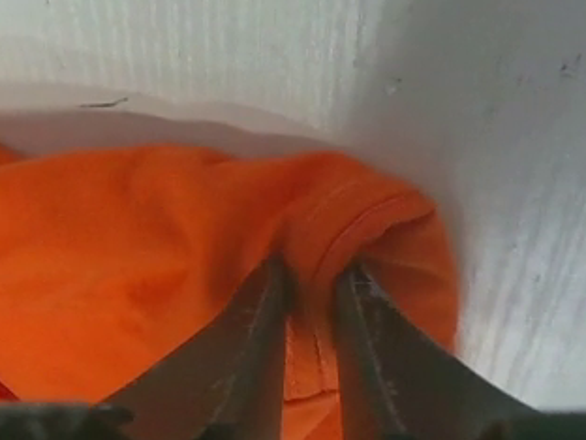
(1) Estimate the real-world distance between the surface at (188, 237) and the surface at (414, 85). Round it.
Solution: 6 centimetres
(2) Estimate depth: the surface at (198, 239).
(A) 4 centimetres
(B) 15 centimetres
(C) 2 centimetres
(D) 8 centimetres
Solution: B
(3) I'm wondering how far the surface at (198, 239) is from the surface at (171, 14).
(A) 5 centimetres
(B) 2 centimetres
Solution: A
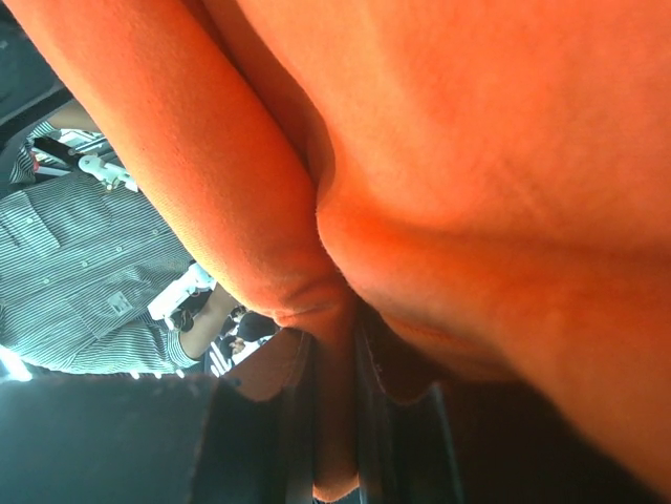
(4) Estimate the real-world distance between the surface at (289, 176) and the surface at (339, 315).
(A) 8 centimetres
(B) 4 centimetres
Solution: B
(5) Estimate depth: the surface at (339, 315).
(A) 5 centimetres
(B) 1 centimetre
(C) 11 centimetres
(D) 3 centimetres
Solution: C
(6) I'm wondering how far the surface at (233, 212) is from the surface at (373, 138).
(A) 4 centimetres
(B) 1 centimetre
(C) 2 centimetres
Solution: A
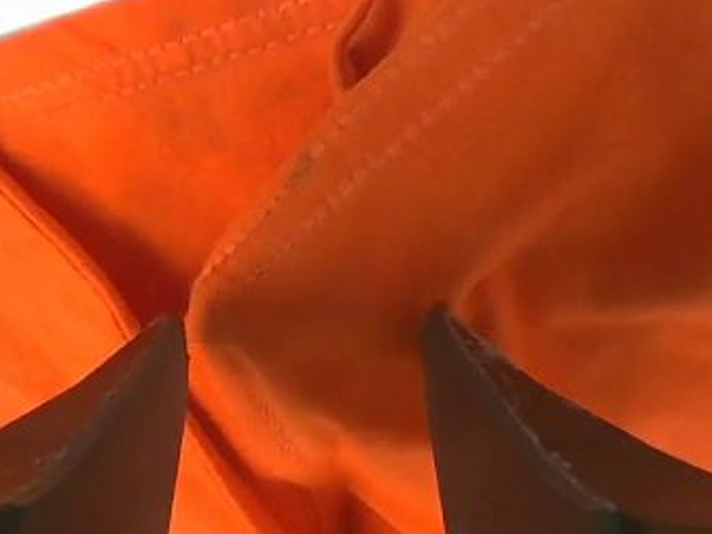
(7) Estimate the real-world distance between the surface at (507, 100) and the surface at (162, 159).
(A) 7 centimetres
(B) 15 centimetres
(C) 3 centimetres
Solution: A
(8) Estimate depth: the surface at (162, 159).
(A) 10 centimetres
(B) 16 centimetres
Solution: B
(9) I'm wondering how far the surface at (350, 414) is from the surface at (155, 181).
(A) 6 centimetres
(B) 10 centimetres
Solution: A
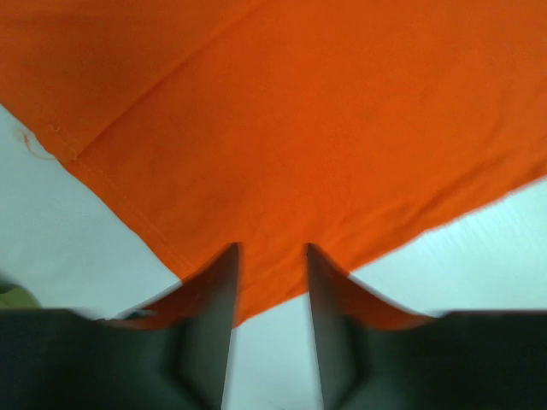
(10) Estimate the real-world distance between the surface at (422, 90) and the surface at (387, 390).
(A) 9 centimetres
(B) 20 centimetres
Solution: B
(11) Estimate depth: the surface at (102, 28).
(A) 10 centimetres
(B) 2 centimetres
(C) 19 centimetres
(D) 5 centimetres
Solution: C
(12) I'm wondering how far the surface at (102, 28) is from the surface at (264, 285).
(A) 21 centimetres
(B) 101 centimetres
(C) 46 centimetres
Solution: A
